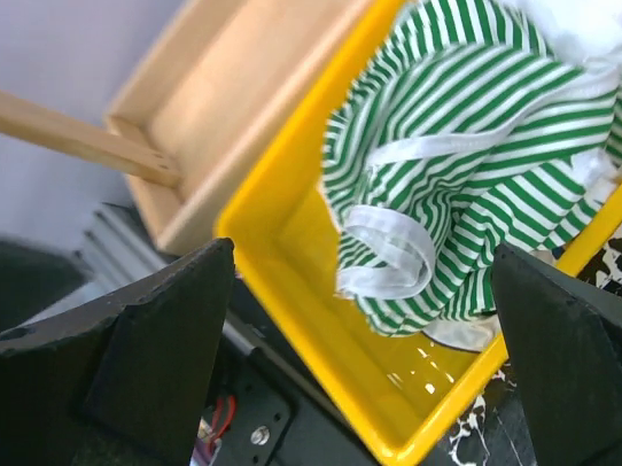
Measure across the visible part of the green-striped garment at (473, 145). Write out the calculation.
Physical size ≈ 16.5 cm
Edge pixels: (366, 68), (584, 225)
Apparent size = sqrt((584 - 366)^2 + (225 - 68)^2) = 269 px
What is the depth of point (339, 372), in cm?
30.5
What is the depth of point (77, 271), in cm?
17.6
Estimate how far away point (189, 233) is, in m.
0.443
